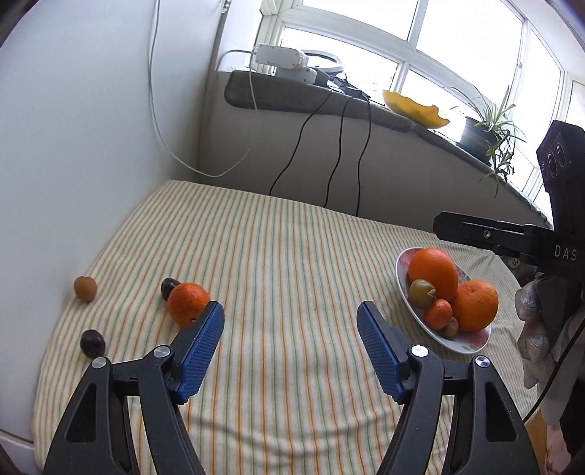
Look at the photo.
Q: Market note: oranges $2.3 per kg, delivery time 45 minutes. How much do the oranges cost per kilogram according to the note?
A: The oranges cost $2.3 per kilogram.
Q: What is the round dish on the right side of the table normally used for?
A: It is normally used for holding or serving food such as fruit.
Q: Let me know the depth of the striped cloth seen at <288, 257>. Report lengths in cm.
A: 28.5 cm
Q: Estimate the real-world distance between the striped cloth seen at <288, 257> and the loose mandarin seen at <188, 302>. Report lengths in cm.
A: 14.3 cm
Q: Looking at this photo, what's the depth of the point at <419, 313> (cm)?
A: 23.0 cm
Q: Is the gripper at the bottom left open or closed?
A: It's open.
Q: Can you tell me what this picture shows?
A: Robot grippers reach over a table with a striped cover, where a few round fruits lie loose and more sit in a bowl, near a windowsill with a potted plant.
